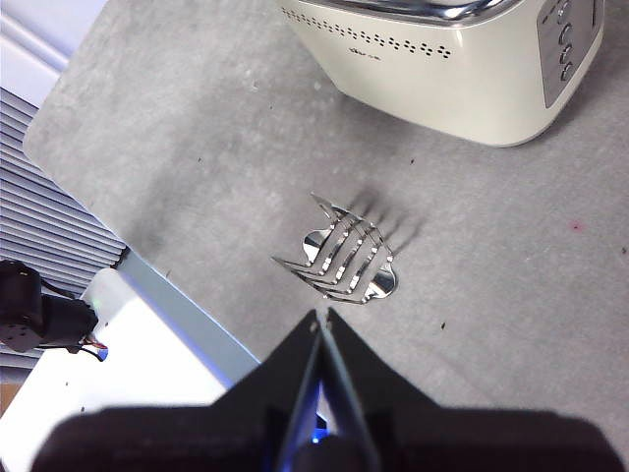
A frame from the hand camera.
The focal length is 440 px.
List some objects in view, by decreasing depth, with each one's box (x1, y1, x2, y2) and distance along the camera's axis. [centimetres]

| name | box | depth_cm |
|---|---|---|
| metal toast rack | [272, 194, 397, 304] | 44.4 |
| cream toaster | [277, 0, 604, 147] | 29.7 |

